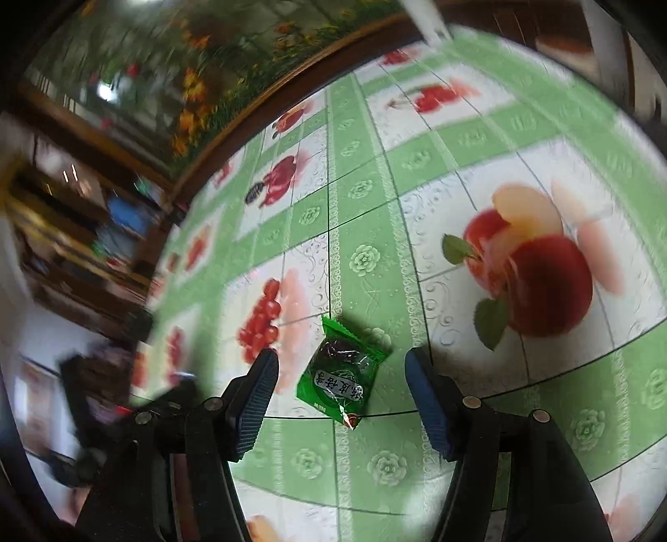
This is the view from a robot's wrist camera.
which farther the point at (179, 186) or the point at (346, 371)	the point at (179, 186)
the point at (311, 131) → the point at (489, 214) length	28 centimetres
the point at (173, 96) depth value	76 centimetres
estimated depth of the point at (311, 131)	30 centimetres
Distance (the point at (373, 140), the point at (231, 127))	108 centimetres
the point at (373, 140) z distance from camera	21 centimetres
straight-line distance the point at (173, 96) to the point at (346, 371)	138 centimetres
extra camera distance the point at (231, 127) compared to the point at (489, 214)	82 centimetres
